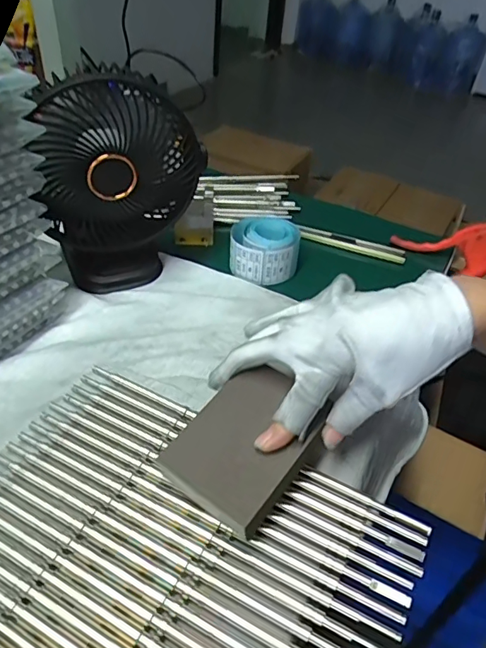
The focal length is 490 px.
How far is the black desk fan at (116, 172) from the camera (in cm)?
43.3
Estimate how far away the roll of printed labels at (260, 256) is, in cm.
49.1
